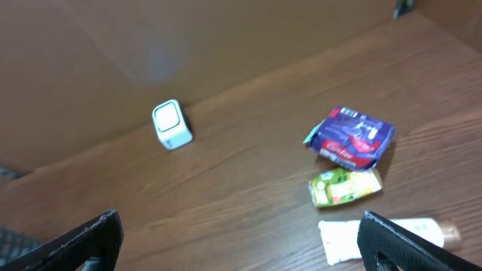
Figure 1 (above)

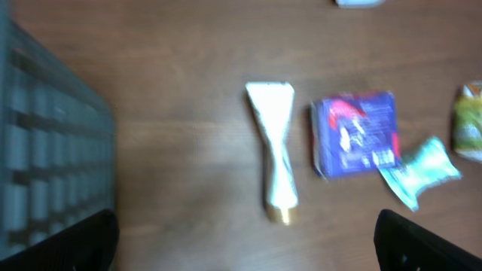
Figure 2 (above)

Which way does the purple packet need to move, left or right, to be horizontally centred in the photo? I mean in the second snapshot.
Left.
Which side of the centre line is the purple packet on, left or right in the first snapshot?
Right.
